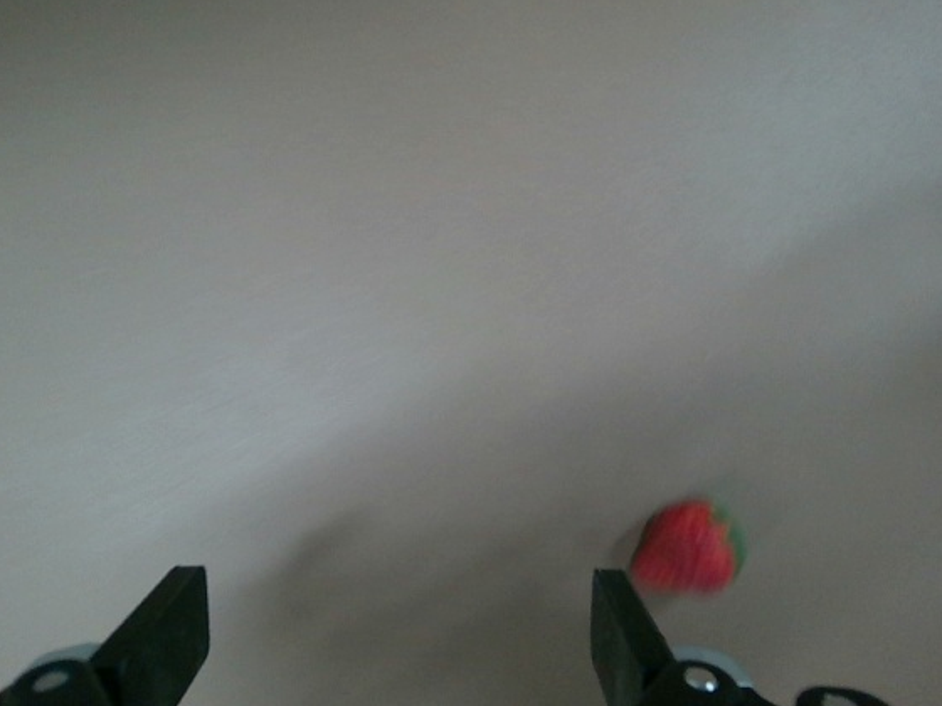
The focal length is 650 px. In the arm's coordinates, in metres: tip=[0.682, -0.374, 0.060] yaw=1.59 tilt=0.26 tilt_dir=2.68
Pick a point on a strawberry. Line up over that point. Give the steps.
Strawberry: at (690, 552)
Going straight down, the gripper lands at: (391, 538)
Error right in the picture: about 0.106 m
Error up in the picture: about -0.007 m
Picture right, in the arm's axes = (cos(yaw), sin(yaw)) = (cos(1.59), sin(1.59)) = (-0.019, 1.000)
Picture up, in the arm's axes = (-sin(yaw), cos(yaw)) = (-1.000, -0.019)
Move = error right * picture right + error up * picture up = 0.106 * (-0.019, 1.000) + (-0.007) * (-1.000, -0.019) = (0.005, 0.106) m
New position = tip + move = (0.682, -0.374) + (0.005, 0.106) = (0.687, -0.268) m
Length of the move = sqrt(0.005^2 + 0.106^2) = 0.106 m
Already lined up (within 0.02 m)? 0.106 >= 0.02, so no
